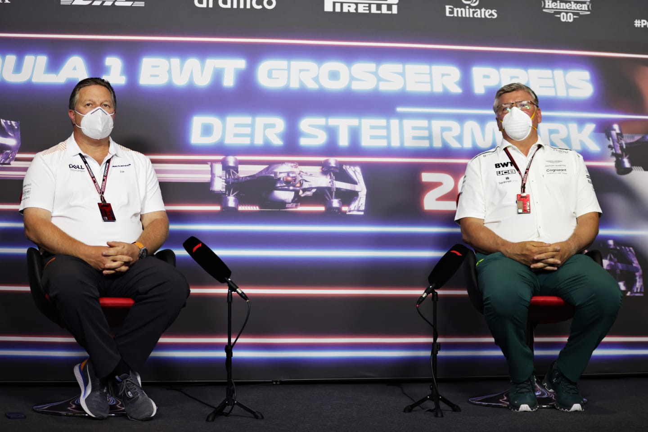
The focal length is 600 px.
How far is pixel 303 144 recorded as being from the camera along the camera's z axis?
3633 millimetres

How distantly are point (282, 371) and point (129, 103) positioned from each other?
6.06 ft

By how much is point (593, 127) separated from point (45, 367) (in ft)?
12.0

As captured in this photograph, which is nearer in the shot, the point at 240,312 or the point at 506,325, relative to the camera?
the point at 506,325

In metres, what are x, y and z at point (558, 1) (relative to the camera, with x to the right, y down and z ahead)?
(1.52, -1.40, 3.87)

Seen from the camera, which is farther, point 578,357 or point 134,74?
point 134,74

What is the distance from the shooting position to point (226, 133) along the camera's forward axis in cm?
359

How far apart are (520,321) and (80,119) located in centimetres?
235

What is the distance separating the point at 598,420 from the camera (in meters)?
2.58

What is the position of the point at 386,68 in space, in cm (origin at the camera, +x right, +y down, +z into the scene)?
(39, -92, 372)

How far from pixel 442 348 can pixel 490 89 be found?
164cm

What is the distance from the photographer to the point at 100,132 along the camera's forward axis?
298 centimetres

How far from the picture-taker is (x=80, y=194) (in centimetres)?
290

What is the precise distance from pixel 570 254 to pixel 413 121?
4.26ft

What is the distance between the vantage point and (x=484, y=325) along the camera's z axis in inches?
143

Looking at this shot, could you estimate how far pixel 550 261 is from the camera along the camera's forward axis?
9.21 feet

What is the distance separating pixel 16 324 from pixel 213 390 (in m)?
1.23

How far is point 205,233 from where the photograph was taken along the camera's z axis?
3.55 metres

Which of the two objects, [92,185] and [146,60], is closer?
[92,185]

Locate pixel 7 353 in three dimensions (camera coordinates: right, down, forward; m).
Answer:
(-1.83, 0.79, 3.44)

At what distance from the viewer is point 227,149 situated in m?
3.59
